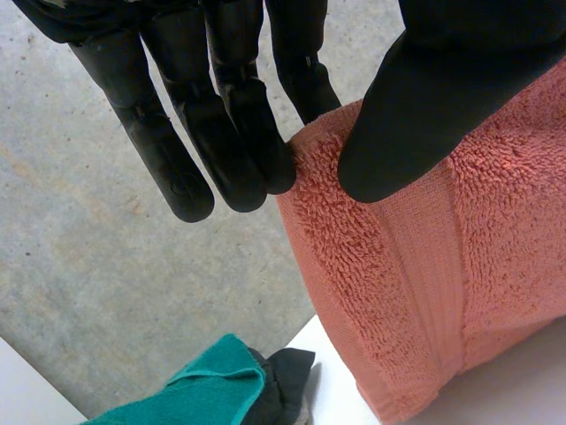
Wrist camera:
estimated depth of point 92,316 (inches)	25
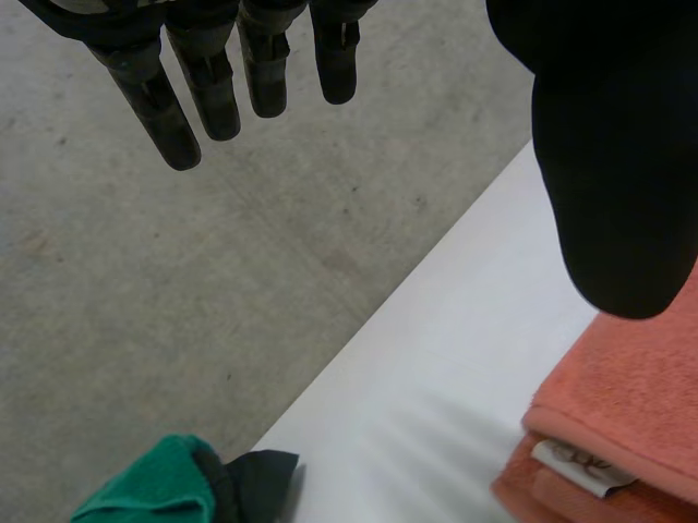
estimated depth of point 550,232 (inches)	19
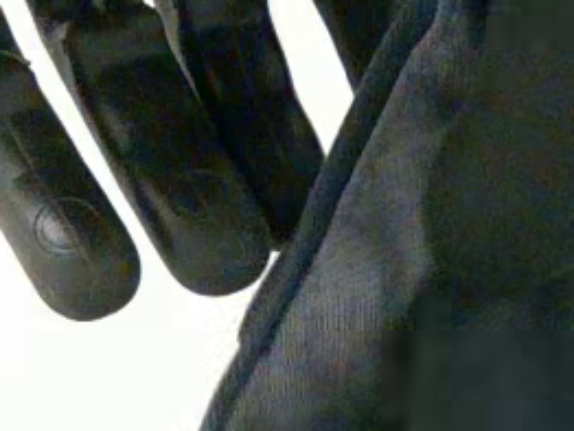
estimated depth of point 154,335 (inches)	17
